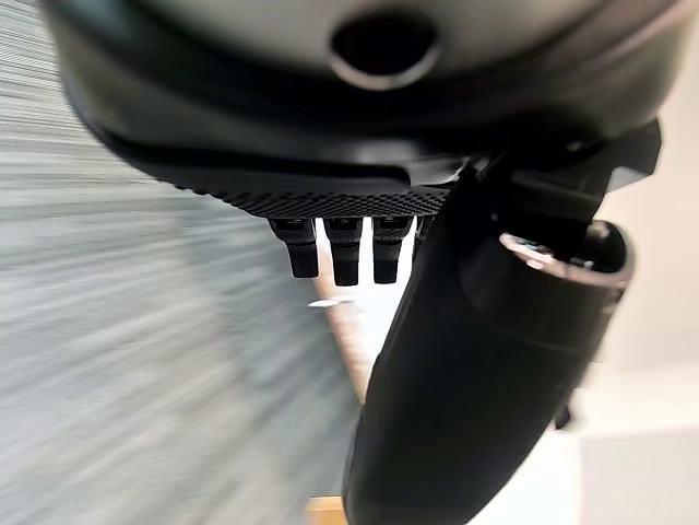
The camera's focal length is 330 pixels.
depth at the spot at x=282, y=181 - 6.9 cm
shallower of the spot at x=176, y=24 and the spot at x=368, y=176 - the spot at x=176, y=24
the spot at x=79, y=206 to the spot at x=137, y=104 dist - 70.3 cm
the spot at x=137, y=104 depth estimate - 5.3 cm
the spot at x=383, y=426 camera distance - 7.5 cm
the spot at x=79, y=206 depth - 57.6 cm
